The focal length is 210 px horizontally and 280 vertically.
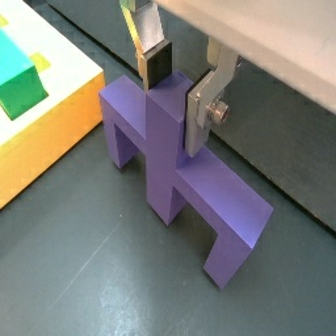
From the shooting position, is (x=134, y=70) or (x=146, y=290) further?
(x=134, y=70)

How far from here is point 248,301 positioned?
18.1 centimetres

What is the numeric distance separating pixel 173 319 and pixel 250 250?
86 mm

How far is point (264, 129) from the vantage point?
0.761 feet

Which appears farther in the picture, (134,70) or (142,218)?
(134,70)

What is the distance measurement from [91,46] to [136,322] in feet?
1.077

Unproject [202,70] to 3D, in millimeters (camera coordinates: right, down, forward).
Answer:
(49, -94, 263)

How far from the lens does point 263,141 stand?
23.3 cm

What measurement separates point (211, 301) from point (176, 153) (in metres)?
0.109

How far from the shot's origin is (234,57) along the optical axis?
0.316ft

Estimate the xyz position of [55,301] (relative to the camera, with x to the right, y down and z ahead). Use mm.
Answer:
(-93, 85, 173)

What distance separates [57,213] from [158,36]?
6.50 inches

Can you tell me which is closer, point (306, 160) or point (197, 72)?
point (306, 160)

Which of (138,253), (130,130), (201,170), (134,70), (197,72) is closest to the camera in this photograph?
(201,170)

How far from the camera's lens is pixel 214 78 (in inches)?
4.22

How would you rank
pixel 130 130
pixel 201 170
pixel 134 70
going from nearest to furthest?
1. pixel 201 170
2. pixel 130 130
3. pixel 134 70

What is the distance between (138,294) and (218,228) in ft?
0.288

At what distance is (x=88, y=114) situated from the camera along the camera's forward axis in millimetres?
243

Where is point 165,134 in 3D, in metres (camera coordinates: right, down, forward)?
(0.001, -0.017, 0.139)

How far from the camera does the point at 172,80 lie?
14.4 cm

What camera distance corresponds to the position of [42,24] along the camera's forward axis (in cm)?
27.2

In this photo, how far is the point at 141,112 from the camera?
0.178 metres

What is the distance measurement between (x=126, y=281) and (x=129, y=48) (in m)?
0.253
